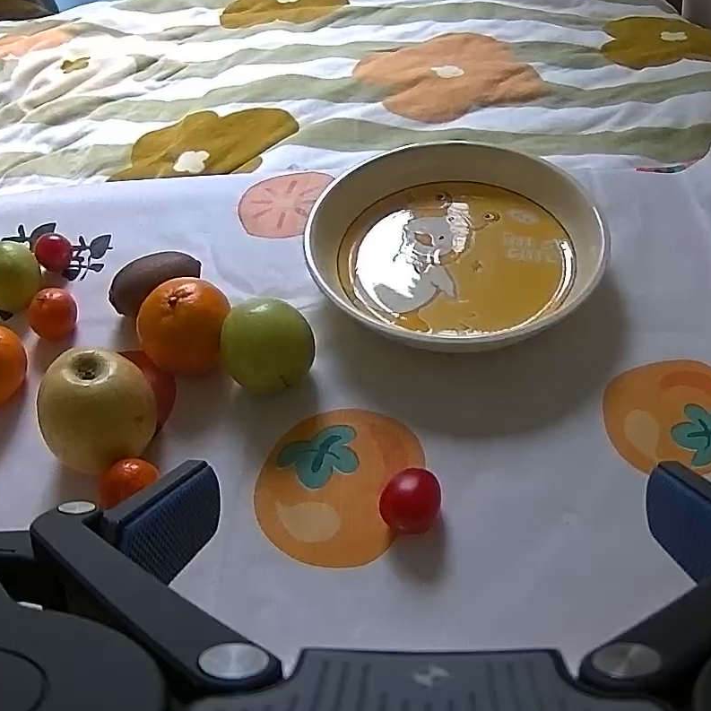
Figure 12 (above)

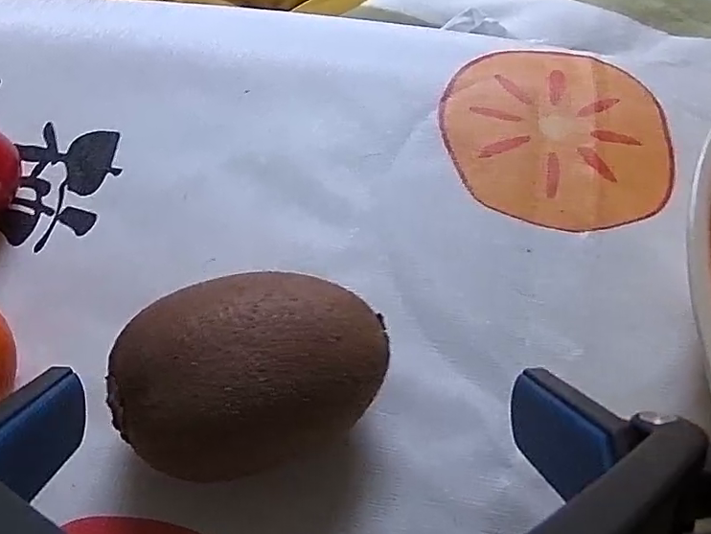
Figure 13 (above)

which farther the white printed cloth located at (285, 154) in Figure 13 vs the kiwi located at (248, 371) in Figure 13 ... The white printed cloth
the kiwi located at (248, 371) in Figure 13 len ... 66 millimeters
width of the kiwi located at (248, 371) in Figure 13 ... 45 millimeters
